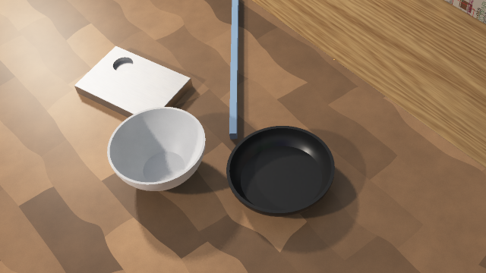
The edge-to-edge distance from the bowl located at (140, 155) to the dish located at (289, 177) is 26 millimeters.
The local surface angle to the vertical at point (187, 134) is 34 degrees.
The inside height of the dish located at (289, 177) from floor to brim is 19 millimeters.
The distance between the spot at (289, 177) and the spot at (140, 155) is 170 millimeters.
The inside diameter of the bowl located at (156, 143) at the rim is 100 millimeters.
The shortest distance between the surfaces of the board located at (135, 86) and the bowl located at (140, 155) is 19 millimeters.
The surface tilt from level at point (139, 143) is 51 degrees.
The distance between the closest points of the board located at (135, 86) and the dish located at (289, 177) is 113 millimeters.
